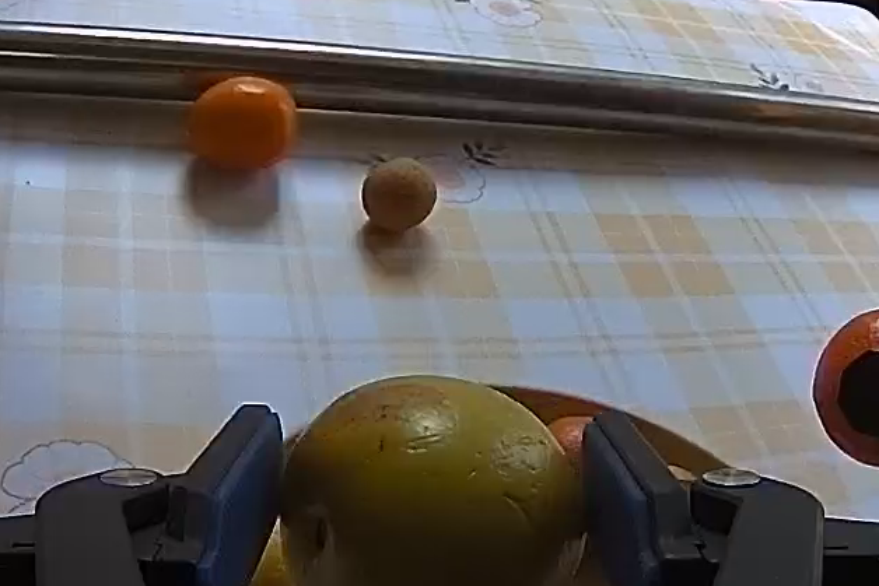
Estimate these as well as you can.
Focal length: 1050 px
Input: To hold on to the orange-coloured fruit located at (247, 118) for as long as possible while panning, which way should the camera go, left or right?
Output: Left
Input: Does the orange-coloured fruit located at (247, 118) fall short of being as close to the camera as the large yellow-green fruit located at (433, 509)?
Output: Yes
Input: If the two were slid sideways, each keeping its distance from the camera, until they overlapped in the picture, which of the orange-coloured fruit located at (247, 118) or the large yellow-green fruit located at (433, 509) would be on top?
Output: The large yellow-green fruit
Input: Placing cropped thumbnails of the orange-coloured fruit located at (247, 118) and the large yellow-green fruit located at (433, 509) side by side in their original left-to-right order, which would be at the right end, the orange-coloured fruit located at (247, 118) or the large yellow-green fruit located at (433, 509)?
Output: The large yellow-green fruit
